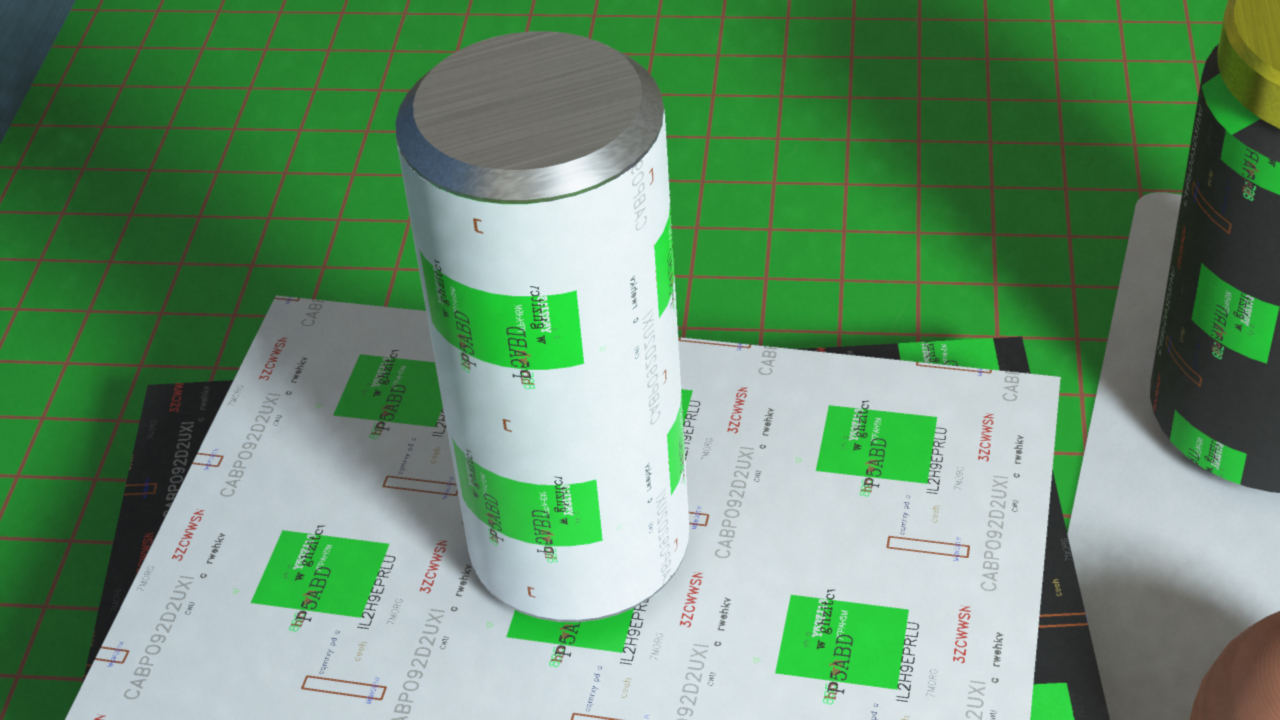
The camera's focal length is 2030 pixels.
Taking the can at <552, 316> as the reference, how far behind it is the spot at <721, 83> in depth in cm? Approximately 29.4 centimetres.
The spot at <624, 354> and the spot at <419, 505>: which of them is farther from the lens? The spot at <419, 505>.
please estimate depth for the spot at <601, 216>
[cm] Approximately 38.8 centimetres.
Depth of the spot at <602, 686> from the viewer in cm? Approximately 45.9 centimetres.
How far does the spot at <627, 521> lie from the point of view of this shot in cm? Approximately 44.9 centimetres.
